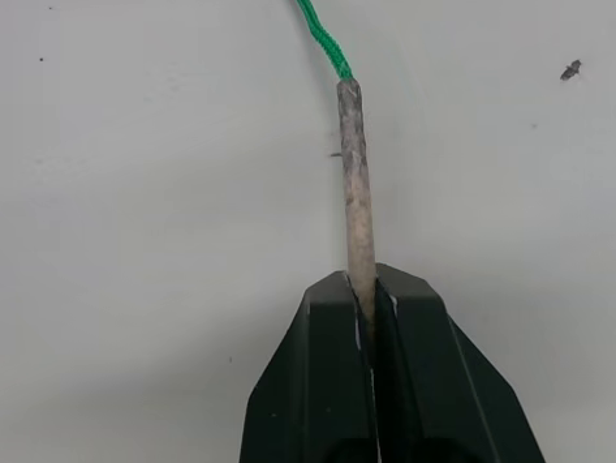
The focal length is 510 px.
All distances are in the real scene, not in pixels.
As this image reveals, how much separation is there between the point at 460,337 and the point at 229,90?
0.077 m

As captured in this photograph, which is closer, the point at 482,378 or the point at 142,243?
the point at 482,378

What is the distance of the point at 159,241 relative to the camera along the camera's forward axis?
0.108 meters

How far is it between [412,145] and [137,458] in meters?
0.085

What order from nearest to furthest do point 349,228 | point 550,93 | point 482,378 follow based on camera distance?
point 482,378 → point 349,228 → point 550,93

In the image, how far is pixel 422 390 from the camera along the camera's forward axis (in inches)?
2.45

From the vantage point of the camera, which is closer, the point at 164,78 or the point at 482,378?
the point at 482,378

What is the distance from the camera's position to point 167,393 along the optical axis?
9.9cm

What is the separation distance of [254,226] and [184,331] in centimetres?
2.6

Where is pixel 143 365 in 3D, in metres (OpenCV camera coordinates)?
(-0.033, 0.027, 0.101)

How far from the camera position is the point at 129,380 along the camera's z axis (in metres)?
0.100

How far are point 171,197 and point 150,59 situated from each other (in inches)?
1.40

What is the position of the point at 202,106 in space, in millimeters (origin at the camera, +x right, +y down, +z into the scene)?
(-24, -28, 117)

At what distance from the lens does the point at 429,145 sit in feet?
0.371

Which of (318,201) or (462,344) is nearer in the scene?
(462,344)

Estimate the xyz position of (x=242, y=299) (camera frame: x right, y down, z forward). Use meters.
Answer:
(-0.013, 0.014, 0.105)

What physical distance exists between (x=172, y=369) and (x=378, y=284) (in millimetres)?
45

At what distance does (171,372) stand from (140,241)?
2.8 centimetres

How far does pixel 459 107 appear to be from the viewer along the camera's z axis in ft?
0.386

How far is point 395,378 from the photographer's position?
6.8cm

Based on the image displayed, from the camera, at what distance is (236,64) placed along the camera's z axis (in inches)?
4.74

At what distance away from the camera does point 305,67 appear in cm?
12.0

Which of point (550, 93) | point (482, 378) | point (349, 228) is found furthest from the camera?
point (550, 93)
